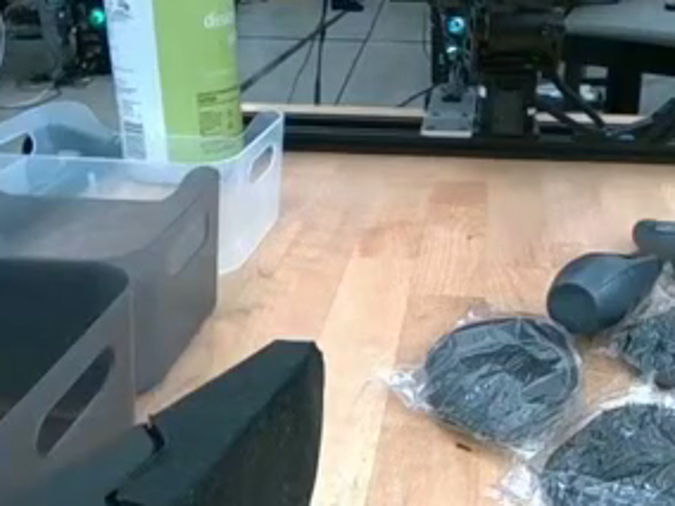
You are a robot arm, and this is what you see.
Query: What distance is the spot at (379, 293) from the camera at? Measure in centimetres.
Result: approx. 50.1 cm
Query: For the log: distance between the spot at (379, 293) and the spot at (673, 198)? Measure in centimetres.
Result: approx. 29.6 cm
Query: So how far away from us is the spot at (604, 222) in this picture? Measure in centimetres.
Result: approx. 58.9 cm
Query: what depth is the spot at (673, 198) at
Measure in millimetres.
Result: approx. 626 mm
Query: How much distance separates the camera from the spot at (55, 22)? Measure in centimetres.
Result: approx. 416.4 cm
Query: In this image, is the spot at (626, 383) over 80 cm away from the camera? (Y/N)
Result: N
